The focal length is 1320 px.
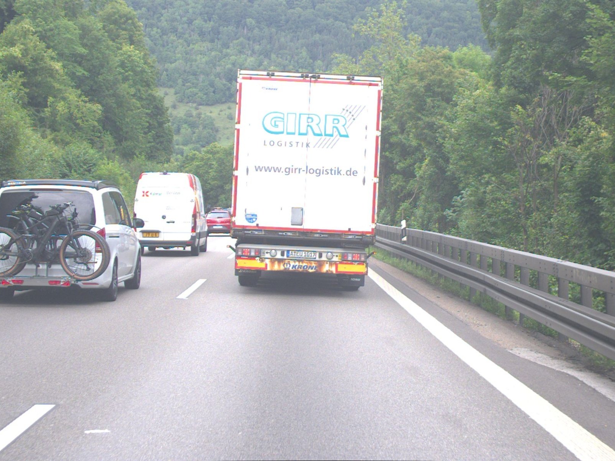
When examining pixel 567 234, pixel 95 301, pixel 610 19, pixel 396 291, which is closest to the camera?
pixel 95 301

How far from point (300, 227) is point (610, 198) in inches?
461

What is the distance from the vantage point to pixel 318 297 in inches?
901

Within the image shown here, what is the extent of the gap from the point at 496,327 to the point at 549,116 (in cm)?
2516

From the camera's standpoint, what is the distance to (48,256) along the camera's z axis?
60.6 feet

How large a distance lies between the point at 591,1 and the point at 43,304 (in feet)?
48.1

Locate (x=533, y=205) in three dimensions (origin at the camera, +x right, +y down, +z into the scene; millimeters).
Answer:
(7571, -837, 44028)

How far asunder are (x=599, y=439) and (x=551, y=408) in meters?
1.46

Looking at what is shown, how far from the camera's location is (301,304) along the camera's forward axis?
20.9m

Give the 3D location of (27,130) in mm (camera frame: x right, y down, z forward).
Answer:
(-6863, -2441, 32331)

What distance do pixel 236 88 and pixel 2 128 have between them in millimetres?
9648

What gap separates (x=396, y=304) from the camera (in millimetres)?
22073

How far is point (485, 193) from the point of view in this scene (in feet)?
199

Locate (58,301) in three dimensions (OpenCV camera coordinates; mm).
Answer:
(-3486, 993, 18469)

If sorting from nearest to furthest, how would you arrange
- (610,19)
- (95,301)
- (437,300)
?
(95,301), (437,300), (610,19)

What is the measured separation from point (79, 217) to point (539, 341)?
270 inches

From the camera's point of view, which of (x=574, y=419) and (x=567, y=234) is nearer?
(x=574, y=419)

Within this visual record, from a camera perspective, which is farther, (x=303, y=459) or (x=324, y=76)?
(x=324, y=76)

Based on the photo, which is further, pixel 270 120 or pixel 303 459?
pixel 270 120

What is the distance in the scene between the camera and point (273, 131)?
22.3m

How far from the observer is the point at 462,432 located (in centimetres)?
890

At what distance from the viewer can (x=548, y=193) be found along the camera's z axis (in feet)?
145

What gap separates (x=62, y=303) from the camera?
66.1ft
